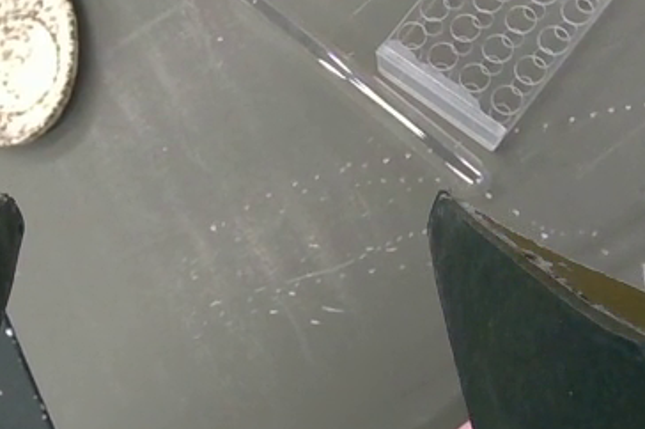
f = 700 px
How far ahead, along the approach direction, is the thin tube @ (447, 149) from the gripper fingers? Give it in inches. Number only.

5.8

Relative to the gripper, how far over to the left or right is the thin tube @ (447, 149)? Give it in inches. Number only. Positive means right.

4.5

